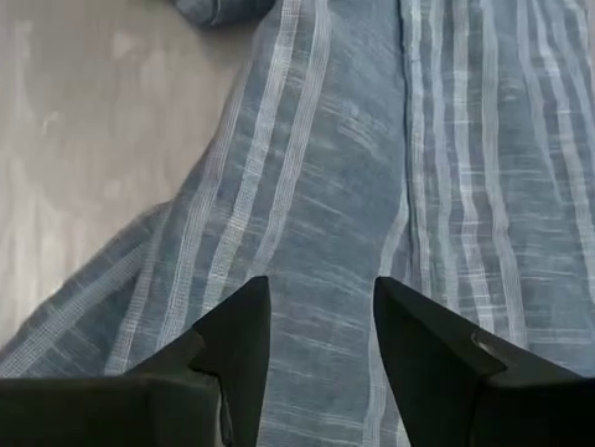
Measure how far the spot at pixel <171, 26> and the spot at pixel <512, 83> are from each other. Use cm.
about 20.5cm
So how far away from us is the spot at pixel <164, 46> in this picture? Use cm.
about 22.5cm
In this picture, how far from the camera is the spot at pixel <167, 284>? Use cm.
about 14.7cm
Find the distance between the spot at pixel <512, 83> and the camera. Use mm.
about 245mm
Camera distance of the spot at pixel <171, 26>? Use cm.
about 22.9cm
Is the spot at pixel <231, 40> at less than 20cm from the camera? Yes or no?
no
